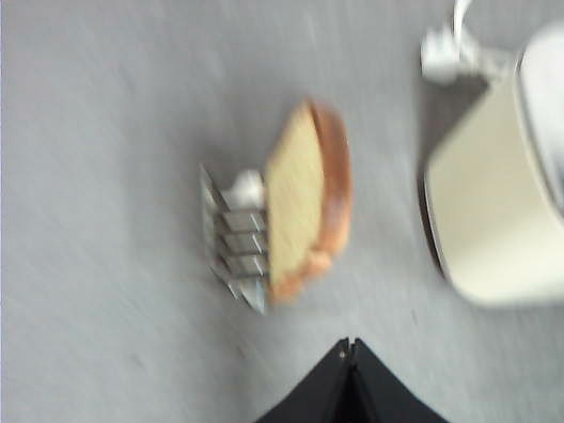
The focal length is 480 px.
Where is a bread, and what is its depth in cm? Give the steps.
Position in the image: (307, 168)
Endpoints: (308, 102), (308, 278)
Size in pixels = 278 − 102 = 176 px
Real size ≈ 11.3 cm
Distance from the camera = focal length × real size / size in pixels = 480 × 11.3 / 176 = 30.8 cm
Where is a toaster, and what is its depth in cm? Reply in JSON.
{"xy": [553, 186], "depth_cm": 27.1}
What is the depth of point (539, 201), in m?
0.279
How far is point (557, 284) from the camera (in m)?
0.345
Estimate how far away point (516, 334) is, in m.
0.434
